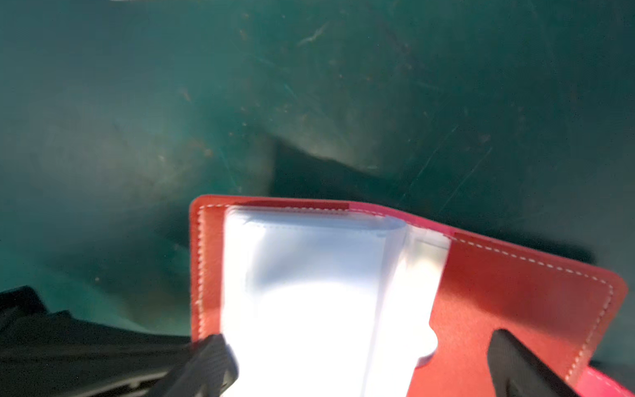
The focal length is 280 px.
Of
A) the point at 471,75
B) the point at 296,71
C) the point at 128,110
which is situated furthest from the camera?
the point at 128,110

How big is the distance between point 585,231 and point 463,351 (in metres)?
0.064

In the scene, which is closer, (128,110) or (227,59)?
(227,59)

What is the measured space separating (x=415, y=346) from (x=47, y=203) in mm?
231

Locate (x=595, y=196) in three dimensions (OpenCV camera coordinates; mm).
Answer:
(98, -1, 88)

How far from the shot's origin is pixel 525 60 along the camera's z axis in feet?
0.282

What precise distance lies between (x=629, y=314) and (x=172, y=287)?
21.7 cm

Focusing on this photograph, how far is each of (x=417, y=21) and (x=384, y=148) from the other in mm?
43

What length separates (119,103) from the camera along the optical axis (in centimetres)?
15.1

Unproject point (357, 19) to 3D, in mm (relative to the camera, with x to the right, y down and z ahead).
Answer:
(15, -61, 101)

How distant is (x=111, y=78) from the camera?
14.8cm

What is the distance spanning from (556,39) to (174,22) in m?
0.149

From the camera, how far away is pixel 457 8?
8.9 cm

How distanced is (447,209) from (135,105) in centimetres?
15.5

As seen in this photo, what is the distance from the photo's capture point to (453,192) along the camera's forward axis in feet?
0.342

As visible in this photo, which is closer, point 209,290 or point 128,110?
point 209,290

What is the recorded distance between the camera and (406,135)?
10.5cm

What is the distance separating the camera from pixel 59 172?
7.09 inches

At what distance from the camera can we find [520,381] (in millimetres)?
75

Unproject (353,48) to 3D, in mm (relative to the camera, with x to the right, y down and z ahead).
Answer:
(14, -53, 104)

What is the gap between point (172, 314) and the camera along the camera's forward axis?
180mm

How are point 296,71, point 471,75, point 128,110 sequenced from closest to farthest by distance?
point 471,75 → point 296,71 → point 128,110
